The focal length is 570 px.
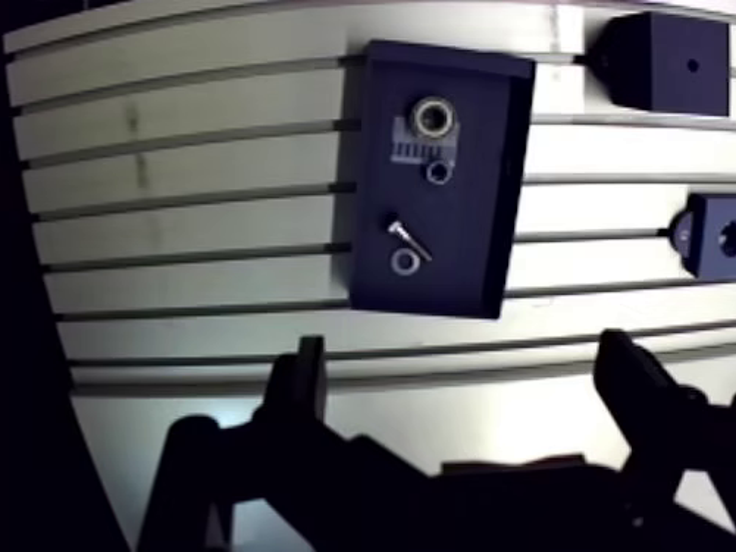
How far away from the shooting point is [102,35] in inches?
15.94

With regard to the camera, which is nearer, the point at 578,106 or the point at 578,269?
the point at 578,106

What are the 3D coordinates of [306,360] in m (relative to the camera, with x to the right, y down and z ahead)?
(-0.016, 0.022, 0.148)

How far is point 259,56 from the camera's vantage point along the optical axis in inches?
16.11

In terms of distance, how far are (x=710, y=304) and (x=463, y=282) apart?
262 millimetres

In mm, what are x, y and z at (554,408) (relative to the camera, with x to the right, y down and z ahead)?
(179, 127, 510)

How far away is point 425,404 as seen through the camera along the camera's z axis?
50.2 centimetres

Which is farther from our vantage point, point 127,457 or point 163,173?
point 127,457

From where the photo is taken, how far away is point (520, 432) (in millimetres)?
518

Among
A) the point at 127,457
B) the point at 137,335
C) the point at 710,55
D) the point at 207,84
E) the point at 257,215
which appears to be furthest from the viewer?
the point at 127,457

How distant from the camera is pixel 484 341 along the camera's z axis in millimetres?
495

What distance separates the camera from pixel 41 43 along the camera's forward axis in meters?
0.398

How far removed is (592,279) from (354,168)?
0.231 meters

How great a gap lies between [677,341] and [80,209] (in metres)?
0.583

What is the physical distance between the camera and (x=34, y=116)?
0.418 metres

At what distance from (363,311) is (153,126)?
236 mm

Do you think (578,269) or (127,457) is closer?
(578,269)

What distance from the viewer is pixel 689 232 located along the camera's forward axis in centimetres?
45.0

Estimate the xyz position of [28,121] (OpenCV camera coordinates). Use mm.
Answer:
(-299, -138, 419)

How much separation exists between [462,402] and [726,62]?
0.370 metres

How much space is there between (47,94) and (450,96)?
13.37 inches

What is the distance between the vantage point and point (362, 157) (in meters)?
0.415

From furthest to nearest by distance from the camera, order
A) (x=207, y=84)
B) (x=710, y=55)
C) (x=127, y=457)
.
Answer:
(x=127, y=457), (x=207, y=84), (x=710, y=55)
